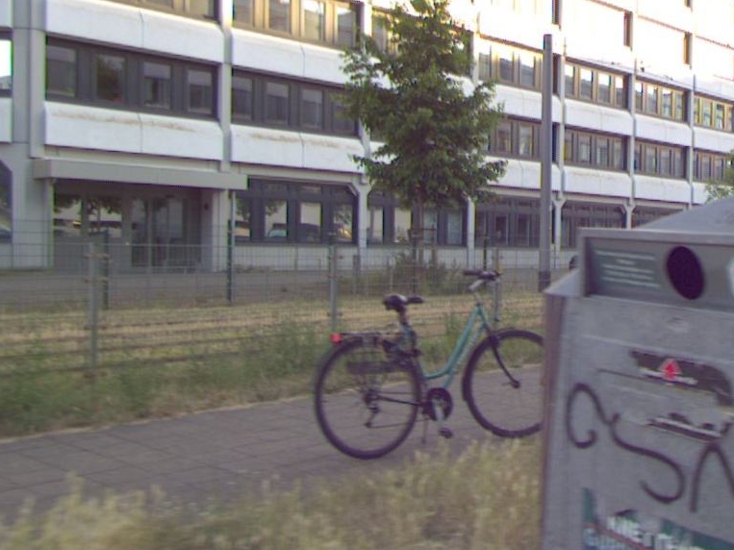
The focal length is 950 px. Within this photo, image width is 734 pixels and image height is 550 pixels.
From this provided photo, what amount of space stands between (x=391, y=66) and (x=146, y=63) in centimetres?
1113

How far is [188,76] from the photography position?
33.3 m

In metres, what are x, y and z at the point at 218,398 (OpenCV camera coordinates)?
(-1.13, 0.95, 7.99)

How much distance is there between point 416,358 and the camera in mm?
6127

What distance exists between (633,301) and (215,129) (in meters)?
31.0

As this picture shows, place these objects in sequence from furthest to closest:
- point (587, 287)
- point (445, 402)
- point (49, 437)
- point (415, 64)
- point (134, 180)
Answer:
point (134, 180) > point (415, 64) > point (49, 437) > point (445, 402) > point (587, 287)

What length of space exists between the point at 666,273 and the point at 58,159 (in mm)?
27751

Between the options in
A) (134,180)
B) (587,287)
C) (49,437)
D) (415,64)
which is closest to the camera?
(587,287)

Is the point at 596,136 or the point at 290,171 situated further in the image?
the point at 596,136

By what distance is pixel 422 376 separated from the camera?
5843mm

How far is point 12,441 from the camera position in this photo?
659cm

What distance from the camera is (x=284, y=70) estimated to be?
1384 inches

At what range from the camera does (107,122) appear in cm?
3093

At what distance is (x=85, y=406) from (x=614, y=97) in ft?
144

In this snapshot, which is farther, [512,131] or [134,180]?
[512,131]

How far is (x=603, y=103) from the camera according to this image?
4702 centimetres

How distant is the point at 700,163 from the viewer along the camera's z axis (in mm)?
53556

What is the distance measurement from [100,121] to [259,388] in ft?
79.2

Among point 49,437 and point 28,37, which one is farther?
point 28,37

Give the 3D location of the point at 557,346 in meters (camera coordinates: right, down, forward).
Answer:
(0.72, 0.26, 3.54)

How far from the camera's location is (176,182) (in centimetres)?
3131

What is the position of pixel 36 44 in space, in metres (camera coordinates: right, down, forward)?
(-9.20, -6.36, 29.69)

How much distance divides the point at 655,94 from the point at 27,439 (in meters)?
48.8
